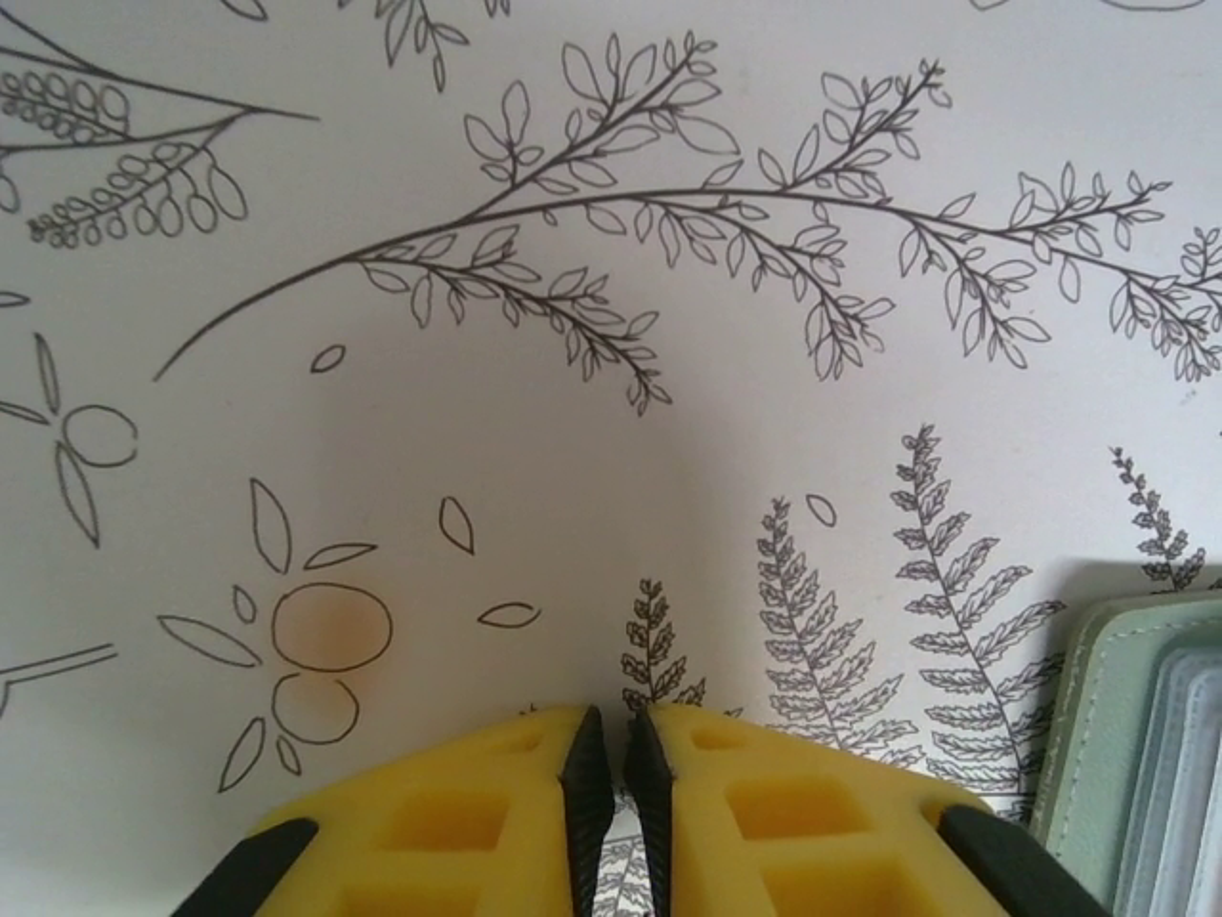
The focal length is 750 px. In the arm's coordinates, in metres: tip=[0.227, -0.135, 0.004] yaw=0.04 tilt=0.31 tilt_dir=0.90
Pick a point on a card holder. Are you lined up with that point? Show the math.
Card holder: pixel (1127, 765)
Going straight down, the gripper lands at: (631, 732)
Error right in the picture ≈ 0.071 m
Error up in the picture ≈ -0.012 m
Picture right, in the arm's axes = (cos(yaw), sin(yaw)) = (cos(0.04), sin(0.04)) = (0.999, 0.040)
Picture up, in the arm's axes = (-sin(yaw), cos(yaw)) = (-0.040, 0.999)
Move = error right × picture right + error up × picture up = 0.071 × (0.999, 0.040) + (-0.012) × (-0.040, 0.999) = (0.071, -0.009) m
Target = tip + move = (0.227, -0.135) + (0.071, -0.009) = (0.298, -0.144) m
Distance to move = √(0.071² + (-0.009)²) = 0.072 m
Lined up (within 0.02 m)? 0.072 ≥ 0.02, so no
